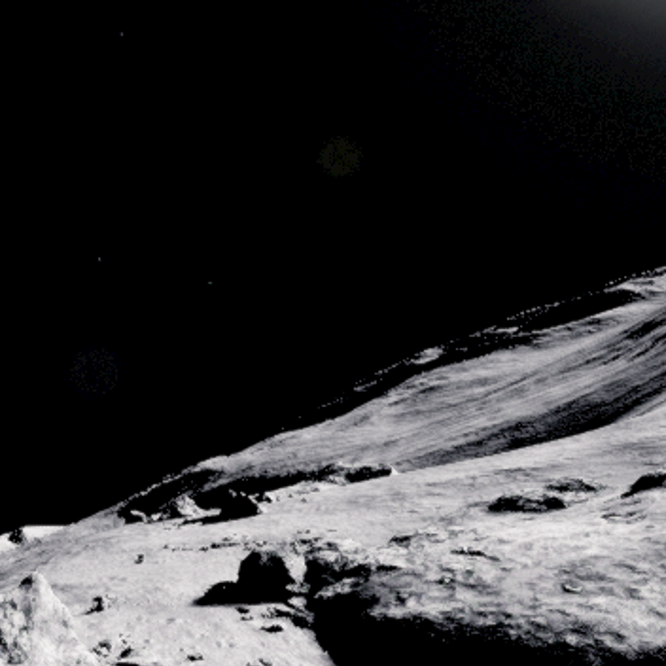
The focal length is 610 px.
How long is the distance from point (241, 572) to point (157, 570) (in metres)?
9.02

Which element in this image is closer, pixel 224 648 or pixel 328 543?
pixel 224 648

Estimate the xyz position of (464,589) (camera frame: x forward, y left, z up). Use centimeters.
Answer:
(2199, -387, -819)

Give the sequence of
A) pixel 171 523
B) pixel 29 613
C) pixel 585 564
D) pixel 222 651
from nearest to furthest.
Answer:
pixel 29 613
pixel 222 651
pixel 585 564
pixel 171 523

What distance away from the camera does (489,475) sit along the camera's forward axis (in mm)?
57524

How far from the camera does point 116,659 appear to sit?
725 inches

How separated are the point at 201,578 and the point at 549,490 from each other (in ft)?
66.6

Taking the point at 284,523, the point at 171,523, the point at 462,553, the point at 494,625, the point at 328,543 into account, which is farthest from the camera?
the point at 171,523

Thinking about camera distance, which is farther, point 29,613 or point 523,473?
point 523,473

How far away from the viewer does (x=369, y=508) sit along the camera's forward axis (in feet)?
174

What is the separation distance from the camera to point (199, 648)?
21153 mm

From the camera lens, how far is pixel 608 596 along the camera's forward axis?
19721 millimetres

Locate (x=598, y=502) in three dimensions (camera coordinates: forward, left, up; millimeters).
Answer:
(33789, -12414, -8062)

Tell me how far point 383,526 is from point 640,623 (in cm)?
2753

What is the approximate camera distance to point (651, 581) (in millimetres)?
20256

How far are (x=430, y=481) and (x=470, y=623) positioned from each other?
141ft

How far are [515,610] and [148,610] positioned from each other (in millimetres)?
14718

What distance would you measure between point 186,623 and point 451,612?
10.1 m

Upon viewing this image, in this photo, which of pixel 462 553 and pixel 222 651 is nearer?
pixel 222 651

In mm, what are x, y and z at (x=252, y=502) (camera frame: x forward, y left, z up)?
(60890, 8591, -16288)

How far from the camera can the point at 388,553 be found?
3104cm

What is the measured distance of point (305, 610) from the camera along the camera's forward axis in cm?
2543

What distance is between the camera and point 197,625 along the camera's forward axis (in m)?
23.9
